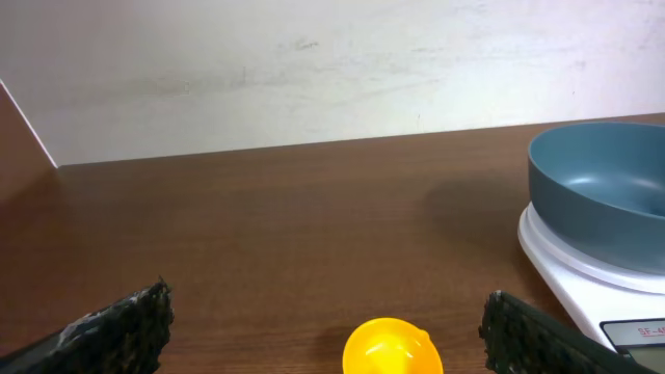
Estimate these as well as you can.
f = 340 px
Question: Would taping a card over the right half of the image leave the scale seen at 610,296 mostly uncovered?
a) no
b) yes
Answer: a

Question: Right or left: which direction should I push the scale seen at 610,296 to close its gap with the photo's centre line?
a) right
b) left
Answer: b

